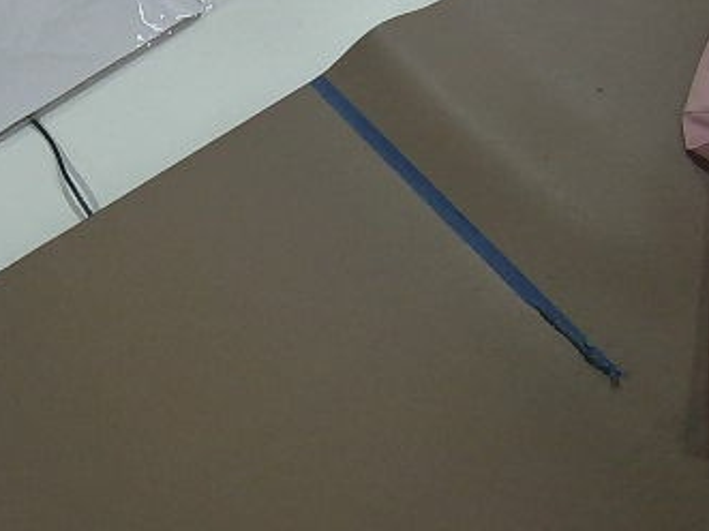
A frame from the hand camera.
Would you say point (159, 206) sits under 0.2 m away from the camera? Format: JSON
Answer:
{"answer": false}
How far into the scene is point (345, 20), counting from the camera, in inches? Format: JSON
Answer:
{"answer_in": 30.2}
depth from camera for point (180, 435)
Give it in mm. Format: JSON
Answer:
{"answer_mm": 494}
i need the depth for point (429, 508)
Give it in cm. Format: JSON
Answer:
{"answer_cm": 46.7}
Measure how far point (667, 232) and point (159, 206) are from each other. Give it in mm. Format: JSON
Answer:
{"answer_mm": 278}
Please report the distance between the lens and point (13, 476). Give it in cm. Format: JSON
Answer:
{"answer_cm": 49.0}
